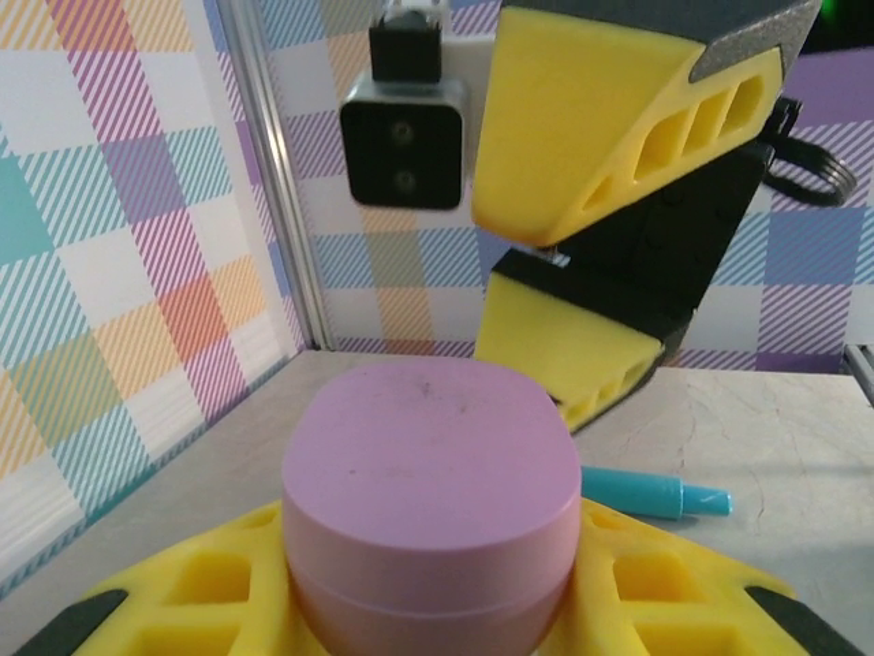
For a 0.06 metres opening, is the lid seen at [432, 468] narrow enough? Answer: Yes
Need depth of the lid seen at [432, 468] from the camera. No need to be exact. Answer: Approximately 0.06 metres
